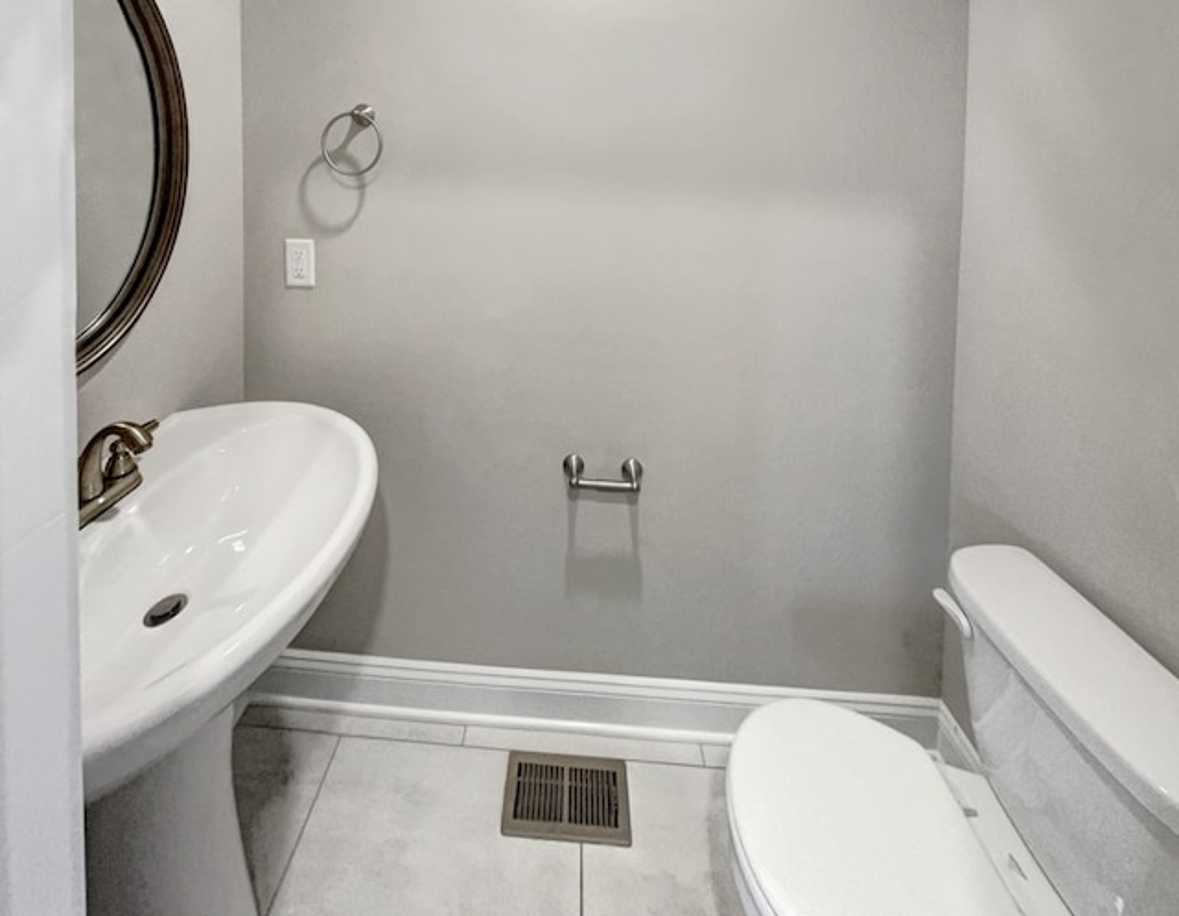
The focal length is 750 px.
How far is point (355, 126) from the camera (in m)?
1.713
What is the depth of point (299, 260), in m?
1.769
